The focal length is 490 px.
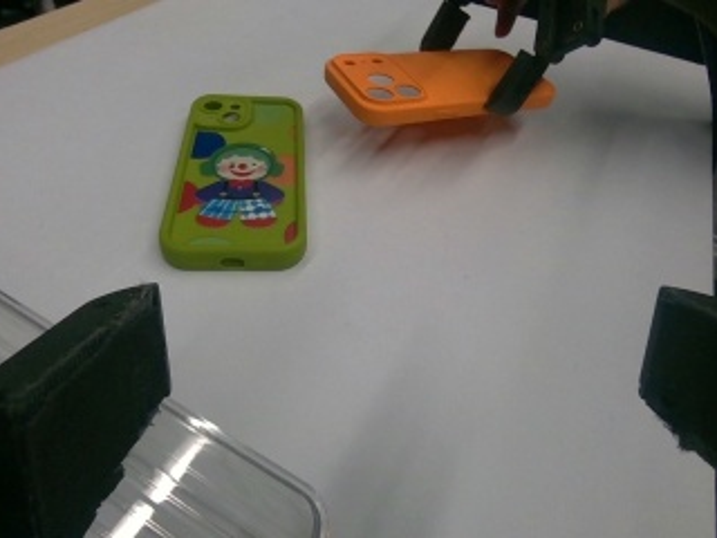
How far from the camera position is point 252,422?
201 millimetres

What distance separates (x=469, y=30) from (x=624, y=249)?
0.968 feet

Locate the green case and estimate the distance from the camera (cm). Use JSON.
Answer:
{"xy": [236, 187], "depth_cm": 27.8}

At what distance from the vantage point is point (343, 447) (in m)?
0.198

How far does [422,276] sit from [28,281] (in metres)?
0.197

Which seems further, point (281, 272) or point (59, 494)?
point (281, 272)

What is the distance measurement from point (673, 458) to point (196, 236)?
9.69 inches

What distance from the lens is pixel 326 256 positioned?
26.5 centimetres

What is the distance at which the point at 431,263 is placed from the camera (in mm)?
271

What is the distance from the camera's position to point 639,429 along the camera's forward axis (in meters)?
0.218

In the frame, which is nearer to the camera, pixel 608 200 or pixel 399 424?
pixel 399 424

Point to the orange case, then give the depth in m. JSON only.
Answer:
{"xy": [433, 88], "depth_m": 0.311}

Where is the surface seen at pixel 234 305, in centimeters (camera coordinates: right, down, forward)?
(-6.1, 1.8, 23.7)

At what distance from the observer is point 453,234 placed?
0.289 metres

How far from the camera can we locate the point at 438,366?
228 mm

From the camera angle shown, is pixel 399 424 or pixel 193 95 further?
pixel 193 95

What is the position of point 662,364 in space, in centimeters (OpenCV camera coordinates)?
(5.1, 1.6, 8.2)

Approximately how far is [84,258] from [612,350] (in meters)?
0.273

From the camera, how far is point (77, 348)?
0.064m
